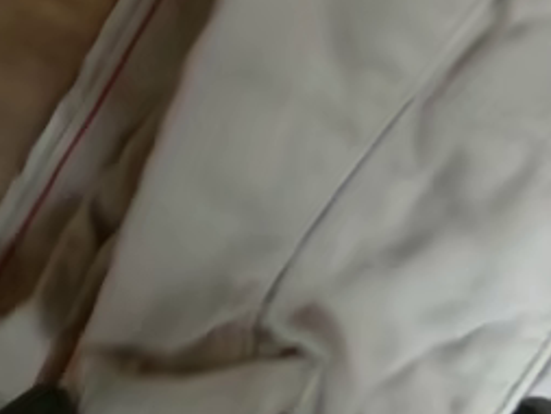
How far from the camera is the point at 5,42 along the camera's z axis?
0.138 m

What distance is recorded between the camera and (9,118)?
0.143m

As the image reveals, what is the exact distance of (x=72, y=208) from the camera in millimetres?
150

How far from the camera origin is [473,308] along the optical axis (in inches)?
6.18

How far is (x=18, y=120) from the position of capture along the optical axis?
0.143 m

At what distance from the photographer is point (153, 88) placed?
0.475ft

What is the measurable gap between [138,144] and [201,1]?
3.2cm

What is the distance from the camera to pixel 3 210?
0.485 feet

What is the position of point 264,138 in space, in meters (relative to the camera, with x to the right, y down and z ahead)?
(-0.002, -0.013, 0.136)

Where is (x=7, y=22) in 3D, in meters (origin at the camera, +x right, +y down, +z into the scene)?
(-0.052, -0.036, 0.137)

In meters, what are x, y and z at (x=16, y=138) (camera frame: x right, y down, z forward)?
(-0.052, -0.014, 0.144)

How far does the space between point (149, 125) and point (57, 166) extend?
0.021m

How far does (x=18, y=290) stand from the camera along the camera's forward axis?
15.3 centimetres

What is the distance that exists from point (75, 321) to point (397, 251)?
71mm

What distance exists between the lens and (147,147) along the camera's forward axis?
14.8 cm
